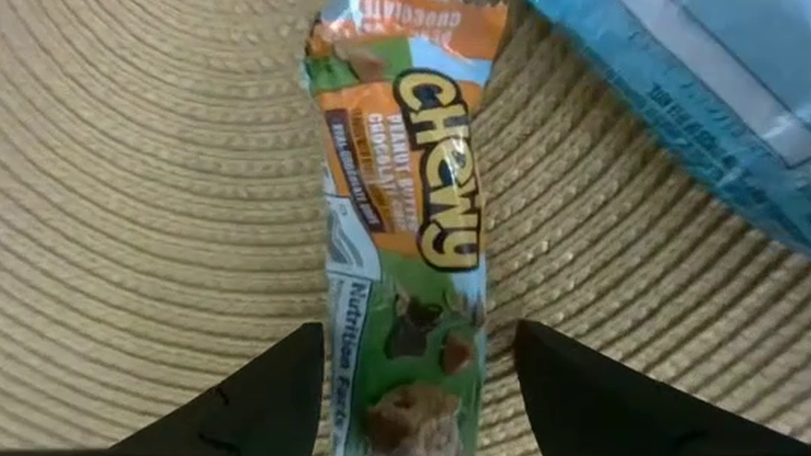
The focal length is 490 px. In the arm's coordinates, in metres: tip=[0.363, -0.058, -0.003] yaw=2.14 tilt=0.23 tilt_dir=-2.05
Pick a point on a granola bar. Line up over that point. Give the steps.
Granola bar: pixel (410, 283)
Spot straight below the gripper: (430, 346)
Gap right in the image ≈ -0.003 m
Gap up in the image ≈ 0.019 m
Image right, in the arm's axes = (cos(yaw), sin(yaw)) = (cos(2.14), sin(2.14)) = (-0.539, 0.842)
Image up, in the arm's axes = (-sin(yaw), cos(yaw)) = (-0.842, -0.539)
Move = gap right · image right + gap up · image up = -0.003 · (-0.539, 0.842) + 0.019 · (-0.842, -0.539) = (-0.014, -0.013) m
Target = tip + move = (0.363, -0.058) + (-0.014, -0.013) = (0.349, -0.071) m
Length of the move = √((-0.014)² + (-0.013)²) = 0.019 m
Lined up already (within 0.02 m)? 0.019 < 0.02, so yes
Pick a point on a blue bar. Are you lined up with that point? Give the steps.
Blue bar: pixel (749, 100)
Spot straight below the gripper: (430, 346)
Gap right in the image ≈ 0.048 m
Gap up in the image ≈ 0.049 m
Image right, in the arm's axes = (cos(yaw), sin(yaw)) = (cos(2.14), sin(2.14)) = (-0.539, 0.842)
Image up, in the arm's axes = (-sin(yaw), cos(yaw)) = (-0.842, -0.539)
Move = gap right · image right + gap up · image up = 0.048 · (-0.539, 0.842) + 0.049 · (-0.842, -0.539) = (-0.067, 0.014) m
Target = tip + move = (0.363, -0.058) + (-0.067, 0.014) = (0.296, -0.044) m
Length of the move = √((-0.067)² + 0.014²) = 0.068 m
Lined up (within 0.02 m)? 0.068 ≥ 0.02, so no
